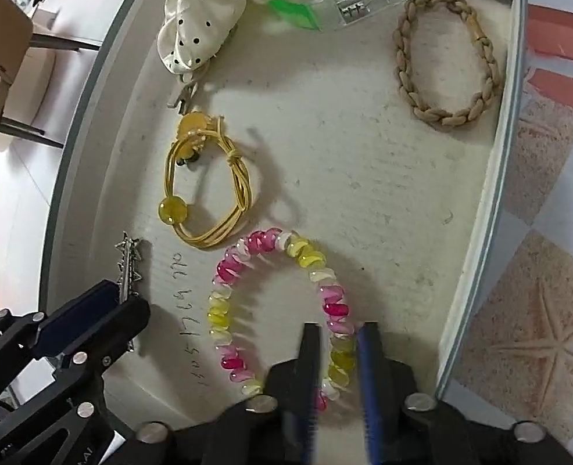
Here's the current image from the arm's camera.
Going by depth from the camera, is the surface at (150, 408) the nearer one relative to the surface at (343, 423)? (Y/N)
N
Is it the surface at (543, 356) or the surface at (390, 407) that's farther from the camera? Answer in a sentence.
Between the surface at (543, 356) and the surface at (390, 407), the object deeper in the scene is the surface at (543, 356).
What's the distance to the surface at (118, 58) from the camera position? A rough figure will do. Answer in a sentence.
In camera coordinates, the surface at (118, 58) has a depth of 0.18 m.
